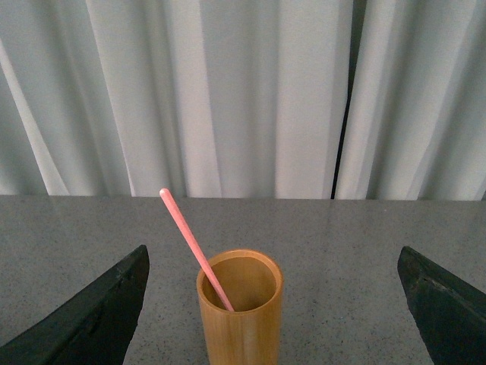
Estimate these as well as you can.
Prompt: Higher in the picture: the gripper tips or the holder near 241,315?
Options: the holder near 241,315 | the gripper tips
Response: the gripper tips

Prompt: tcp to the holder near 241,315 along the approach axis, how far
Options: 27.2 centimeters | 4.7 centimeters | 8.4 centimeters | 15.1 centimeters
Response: 8.4 centimeters

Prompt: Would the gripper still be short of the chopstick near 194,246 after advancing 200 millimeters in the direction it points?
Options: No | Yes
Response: No

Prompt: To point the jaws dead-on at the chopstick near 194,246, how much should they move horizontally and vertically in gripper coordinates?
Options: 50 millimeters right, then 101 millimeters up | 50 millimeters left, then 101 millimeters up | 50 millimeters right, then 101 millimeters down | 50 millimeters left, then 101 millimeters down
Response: 50 millimeters left, then 101 millimeters down

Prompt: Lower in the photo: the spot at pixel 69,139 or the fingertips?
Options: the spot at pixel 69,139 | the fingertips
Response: the fingertips

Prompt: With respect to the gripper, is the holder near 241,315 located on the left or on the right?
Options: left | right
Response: left

